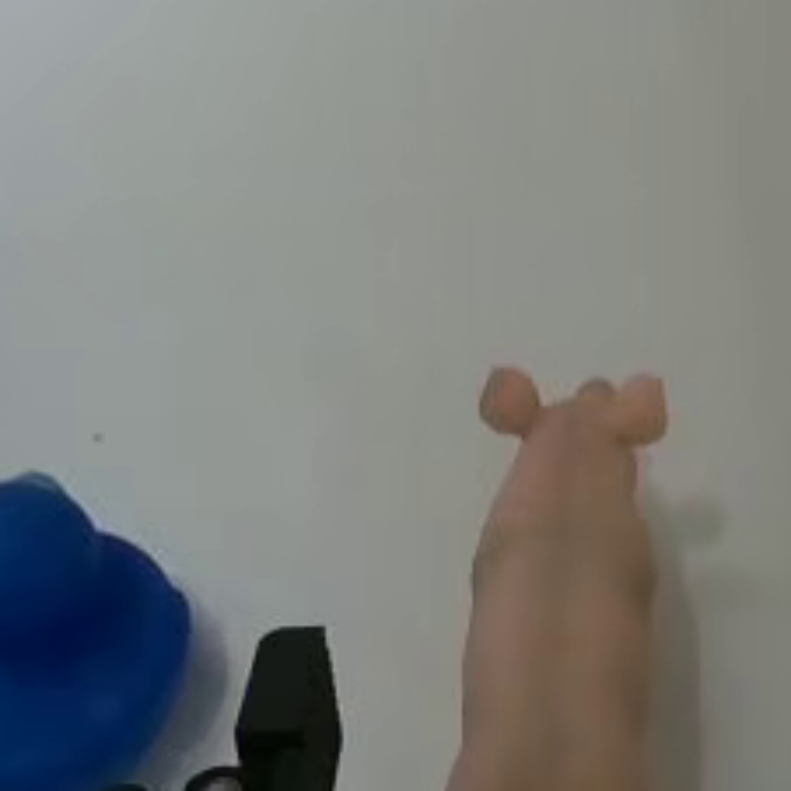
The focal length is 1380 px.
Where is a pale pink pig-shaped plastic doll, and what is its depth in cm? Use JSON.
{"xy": [558, 659], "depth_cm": 20.7}
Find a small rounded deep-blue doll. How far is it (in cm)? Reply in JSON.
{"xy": [36, 638], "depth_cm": 22.3}
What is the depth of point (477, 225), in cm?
31.4
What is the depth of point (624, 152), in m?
0.326
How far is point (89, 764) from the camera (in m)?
0.223
